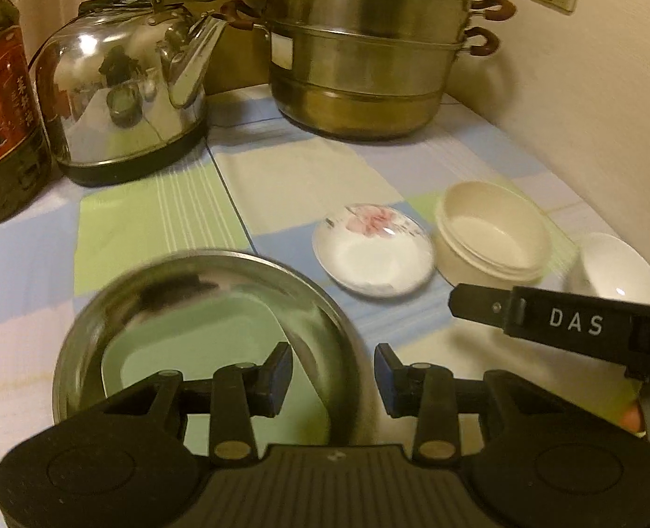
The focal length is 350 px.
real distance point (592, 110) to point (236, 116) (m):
0.531
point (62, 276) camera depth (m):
0.268
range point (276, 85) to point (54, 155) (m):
0.308
